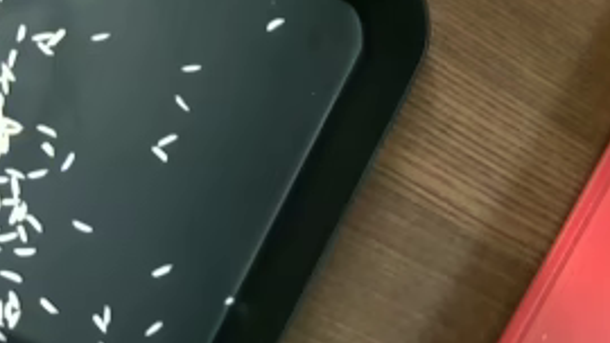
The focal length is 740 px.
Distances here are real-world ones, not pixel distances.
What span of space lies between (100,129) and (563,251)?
6.63 inches

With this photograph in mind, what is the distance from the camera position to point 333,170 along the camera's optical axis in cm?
23.9

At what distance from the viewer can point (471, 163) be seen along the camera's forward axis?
0.26 meters

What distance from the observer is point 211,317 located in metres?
0.25

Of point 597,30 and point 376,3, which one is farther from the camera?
point 597,30

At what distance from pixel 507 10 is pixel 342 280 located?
0.11m

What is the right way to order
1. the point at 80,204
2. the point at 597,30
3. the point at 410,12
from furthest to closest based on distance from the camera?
the point at 597,30
the point at 80,204
the point at 410,12

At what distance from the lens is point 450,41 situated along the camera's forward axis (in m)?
0.26

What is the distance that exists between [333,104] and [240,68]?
34mm

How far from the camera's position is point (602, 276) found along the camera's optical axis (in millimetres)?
271

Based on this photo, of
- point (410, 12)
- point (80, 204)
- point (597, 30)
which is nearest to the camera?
point (410, 12)

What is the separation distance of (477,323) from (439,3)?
115 millimetres

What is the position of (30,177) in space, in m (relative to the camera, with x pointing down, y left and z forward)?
(0.002, 0.088, 0.236)

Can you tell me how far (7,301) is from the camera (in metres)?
0.24

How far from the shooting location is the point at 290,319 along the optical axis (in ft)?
0.74

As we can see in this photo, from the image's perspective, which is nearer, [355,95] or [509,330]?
[355,95]

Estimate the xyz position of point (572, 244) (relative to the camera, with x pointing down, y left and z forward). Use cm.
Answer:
(2.6, -9.7, 26.9)

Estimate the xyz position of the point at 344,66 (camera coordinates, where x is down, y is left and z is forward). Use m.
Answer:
(-0.036, -0.013, 0.248)

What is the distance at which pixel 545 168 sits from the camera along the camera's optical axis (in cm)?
26.7

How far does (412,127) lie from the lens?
25.8 cm

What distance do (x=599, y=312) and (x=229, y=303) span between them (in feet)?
0.44

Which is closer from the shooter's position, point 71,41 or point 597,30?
point 71,41

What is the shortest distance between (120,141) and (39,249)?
43 mm
